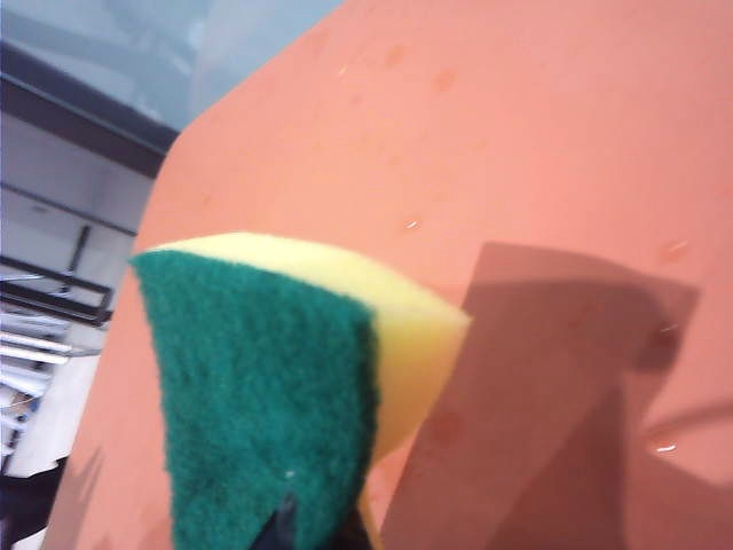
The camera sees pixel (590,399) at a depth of 14.1 cm.
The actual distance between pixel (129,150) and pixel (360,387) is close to 62.5 cm.
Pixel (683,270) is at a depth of 13.5 cm.
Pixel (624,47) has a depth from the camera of 17.1 cm.
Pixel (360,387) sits 8.5 cm from the camera.
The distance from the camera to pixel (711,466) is 11.6 cm.
